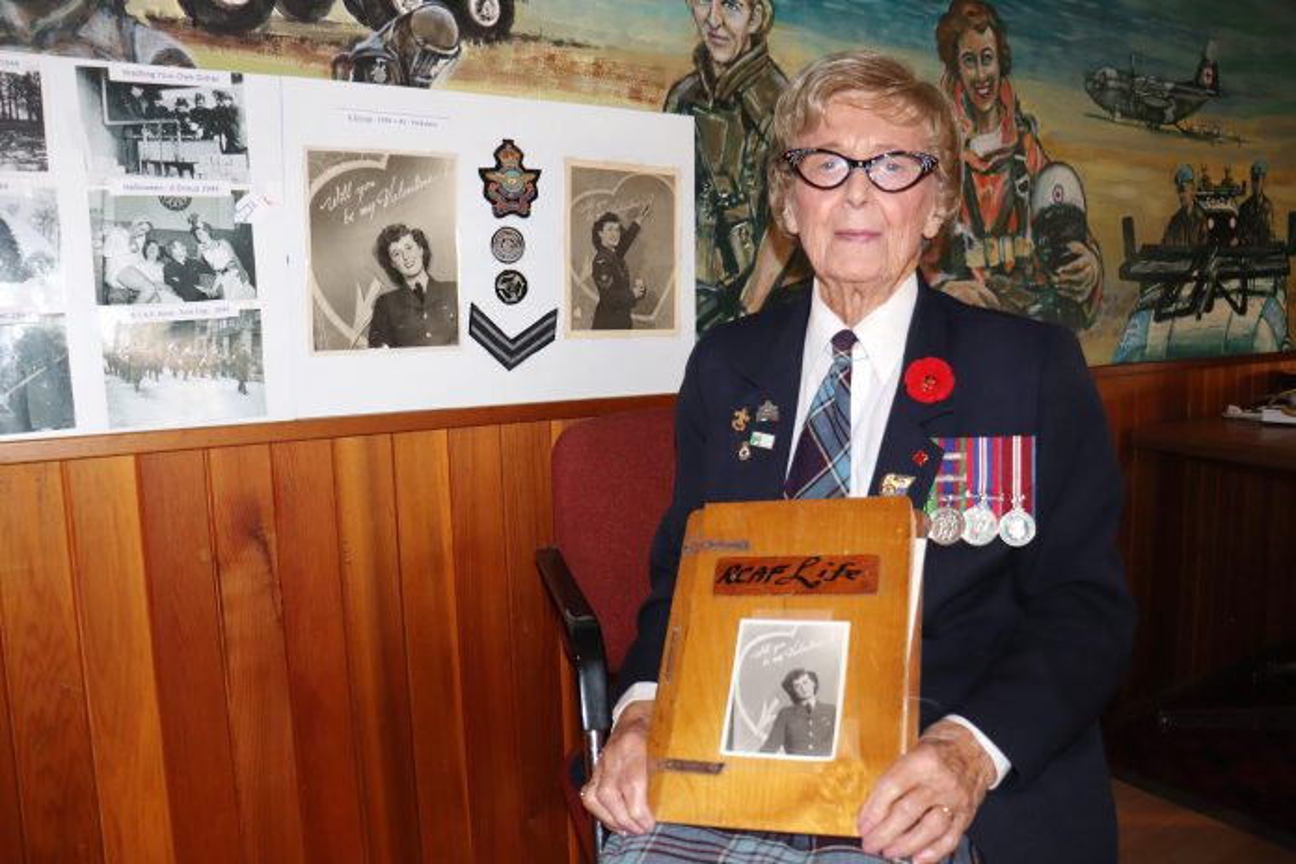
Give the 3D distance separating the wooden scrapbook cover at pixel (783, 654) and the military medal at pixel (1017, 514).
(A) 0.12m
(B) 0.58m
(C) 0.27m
(C) 0.27m
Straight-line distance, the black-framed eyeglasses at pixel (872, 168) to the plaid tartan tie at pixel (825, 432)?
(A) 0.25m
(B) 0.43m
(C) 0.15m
(A) 0.25m
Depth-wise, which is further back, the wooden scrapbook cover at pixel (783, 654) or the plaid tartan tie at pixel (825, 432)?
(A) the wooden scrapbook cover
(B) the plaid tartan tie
(B) the plaid tartan tie
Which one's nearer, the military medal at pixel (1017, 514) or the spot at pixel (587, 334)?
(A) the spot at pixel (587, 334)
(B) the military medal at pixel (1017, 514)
(B) the military medal at pixel (1017, 514)
